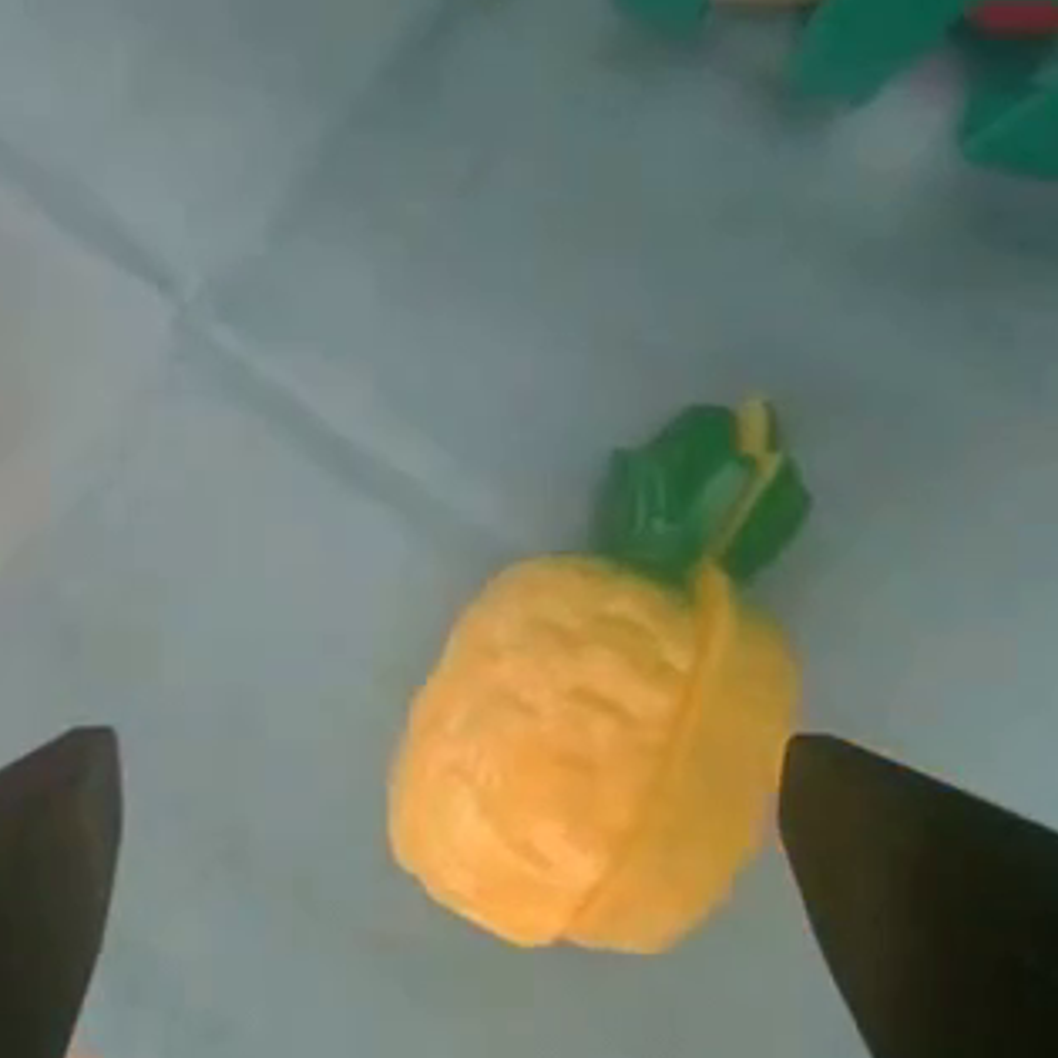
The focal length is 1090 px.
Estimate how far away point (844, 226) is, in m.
0.162
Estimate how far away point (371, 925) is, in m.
0.175
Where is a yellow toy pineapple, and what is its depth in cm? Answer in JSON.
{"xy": [609, 703], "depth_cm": 13.1}
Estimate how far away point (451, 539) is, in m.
0.171
